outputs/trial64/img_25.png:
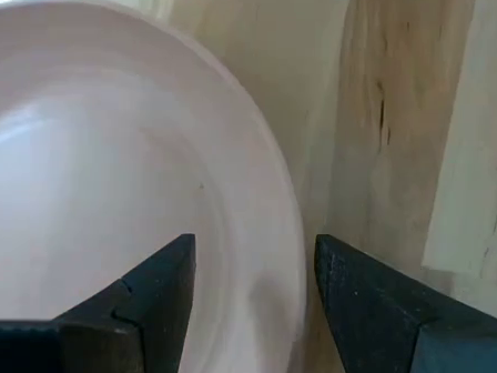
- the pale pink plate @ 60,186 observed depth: 13.7 cm
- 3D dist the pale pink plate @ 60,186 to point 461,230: 14.7 cm
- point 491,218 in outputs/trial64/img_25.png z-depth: 12.3 cm
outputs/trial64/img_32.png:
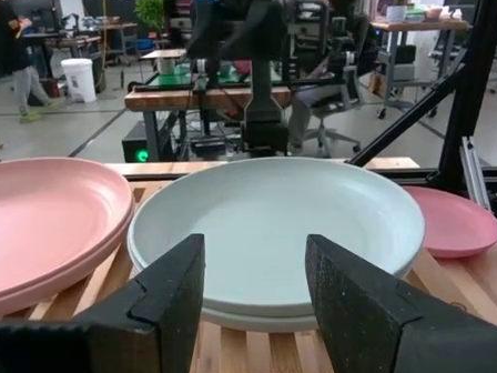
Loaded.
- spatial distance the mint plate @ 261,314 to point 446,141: 65.3 cm
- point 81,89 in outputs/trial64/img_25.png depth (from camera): 14.0 cm
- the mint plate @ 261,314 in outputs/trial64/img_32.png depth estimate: 17.1 cm
